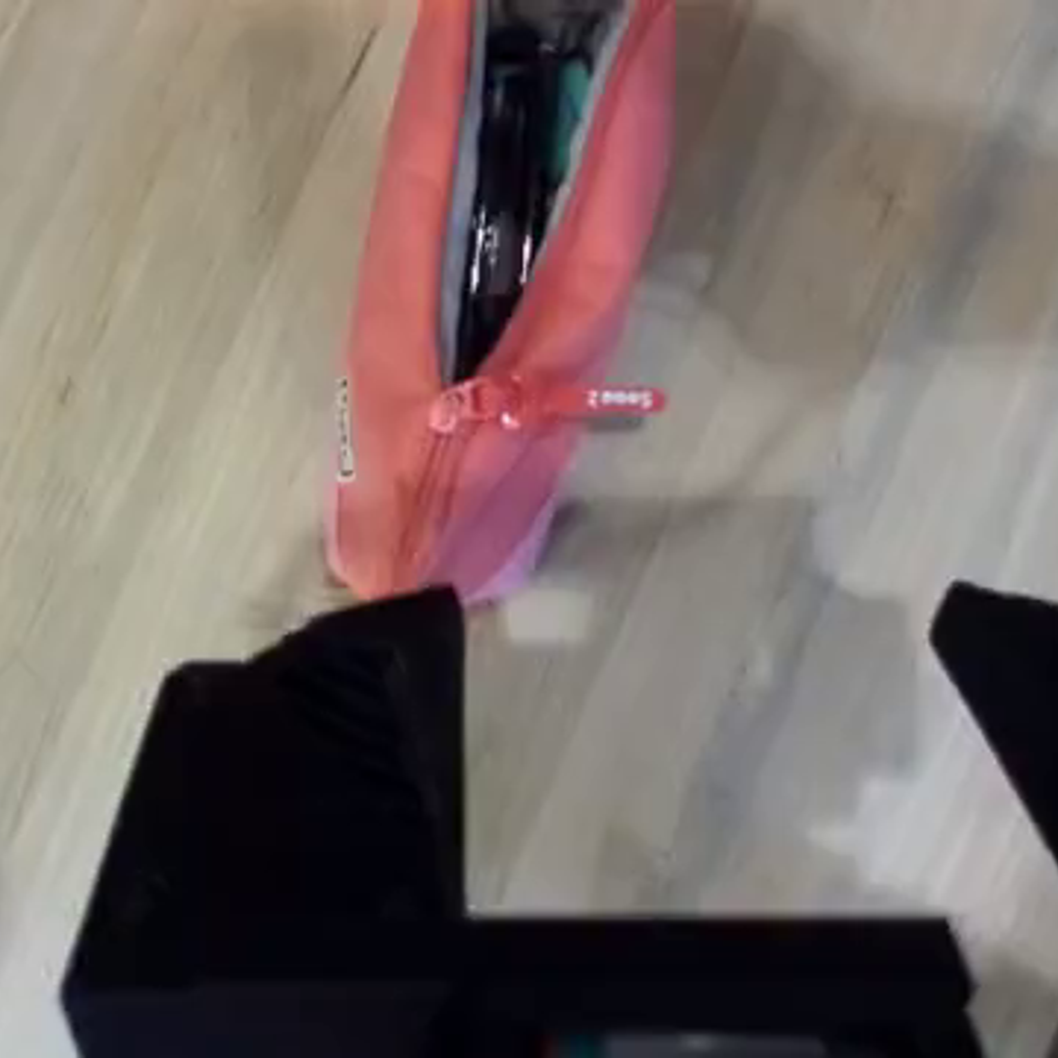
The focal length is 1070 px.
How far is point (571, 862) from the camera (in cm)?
39.8
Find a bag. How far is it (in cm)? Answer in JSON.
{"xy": [518, 192], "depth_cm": 37.9}
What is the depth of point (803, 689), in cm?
39.5
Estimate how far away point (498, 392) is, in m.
0.326
